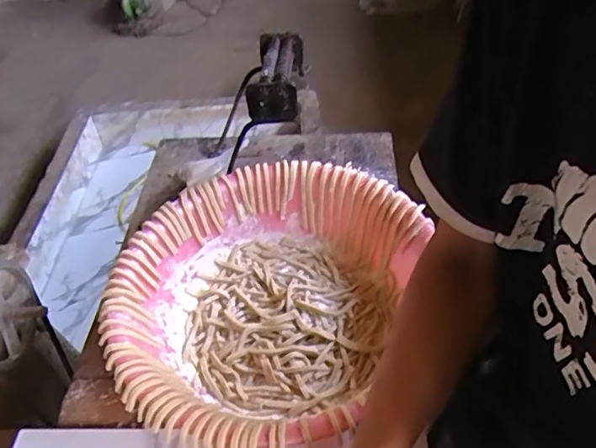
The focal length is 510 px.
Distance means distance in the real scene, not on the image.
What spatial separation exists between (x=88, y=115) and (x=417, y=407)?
2208 millimetres

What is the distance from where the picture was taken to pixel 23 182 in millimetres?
2454

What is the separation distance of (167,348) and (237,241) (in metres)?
0.205

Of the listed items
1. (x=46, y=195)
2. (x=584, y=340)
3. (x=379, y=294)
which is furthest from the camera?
(x=46, y=195)

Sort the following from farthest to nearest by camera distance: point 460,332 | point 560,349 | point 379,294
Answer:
1. point 379,294
2. point 460,332
3. point 560,349

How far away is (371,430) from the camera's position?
42.9 centimetres

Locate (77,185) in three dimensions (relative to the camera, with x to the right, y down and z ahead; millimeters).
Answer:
(-928, -161, 2163)

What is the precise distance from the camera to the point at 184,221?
0.747 meters

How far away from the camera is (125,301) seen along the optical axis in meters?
0.642

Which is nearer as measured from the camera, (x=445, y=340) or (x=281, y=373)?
(x=445, y=340)

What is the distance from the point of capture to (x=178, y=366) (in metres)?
0.667

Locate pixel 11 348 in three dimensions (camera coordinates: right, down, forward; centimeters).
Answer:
(-53.4, 23.2, 95.7)

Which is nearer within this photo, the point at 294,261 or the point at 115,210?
the point at 294,261

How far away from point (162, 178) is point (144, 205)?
0.078 metres

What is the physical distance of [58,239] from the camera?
1.990 m

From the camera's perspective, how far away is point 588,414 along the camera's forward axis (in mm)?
334

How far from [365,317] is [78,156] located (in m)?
1.859

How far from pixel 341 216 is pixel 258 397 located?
0.287 meters

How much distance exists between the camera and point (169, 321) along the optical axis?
0.708 metres

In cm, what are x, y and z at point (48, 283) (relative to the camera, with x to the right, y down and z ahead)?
(-91.5, 21.8, 188.2)

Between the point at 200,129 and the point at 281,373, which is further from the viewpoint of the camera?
the point at 200,129

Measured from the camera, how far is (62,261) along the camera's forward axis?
1966 millimetres

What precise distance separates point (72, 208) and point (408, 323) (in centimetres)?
196.5
